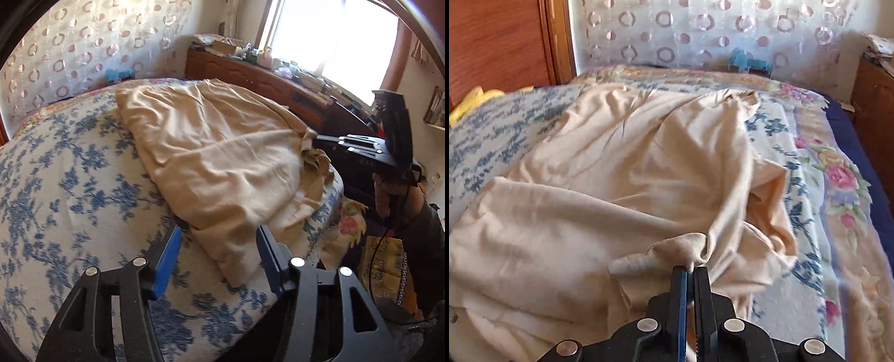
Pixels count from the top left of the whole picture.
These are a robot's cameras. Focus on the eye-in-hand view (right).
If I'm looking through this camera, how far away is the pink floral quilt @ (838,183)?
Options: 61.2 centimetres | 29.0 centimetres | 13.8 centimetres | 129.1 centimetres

61.2 centimetres

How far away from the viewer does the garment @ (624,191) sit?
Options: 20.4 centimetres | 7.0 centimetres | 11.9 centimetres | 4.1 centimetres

20.4 centimetres

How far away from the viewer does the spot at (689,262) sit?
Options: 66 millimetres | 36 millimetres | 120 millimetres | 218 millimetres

120 millimetres

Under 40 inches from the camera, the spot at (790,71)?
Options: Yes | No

No

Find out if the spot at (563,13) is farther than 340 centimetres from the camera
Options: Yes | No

No

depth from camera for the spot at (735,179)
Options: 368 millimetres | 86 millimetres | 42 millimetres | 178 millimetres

178 millimetres

